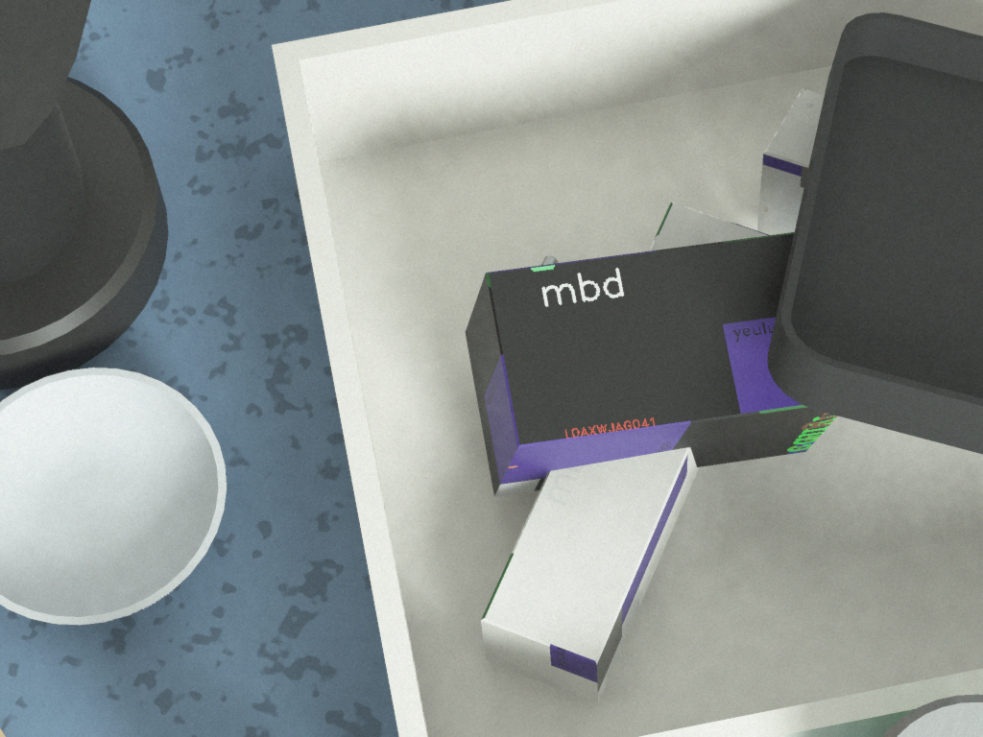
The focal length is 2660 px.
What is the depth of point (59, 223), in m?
0.984
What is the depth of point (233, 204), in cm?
104.4
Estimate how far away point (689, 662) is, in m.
0.946
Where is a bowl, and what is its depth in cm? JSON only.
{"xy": [103, 494], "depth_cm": 98.5}
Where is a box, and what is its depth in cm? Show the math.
Location: (634, 361)
Edge pixels: (634, 254), (662, 451)
Apparent size = √((662 - 634)² + (451 - 254)²) = 199 px
Actual size ≈ 7.0 cm
Depth = focal length × actual size / apparent size = 2660 × 7.0 / 199 = 93.6 cm
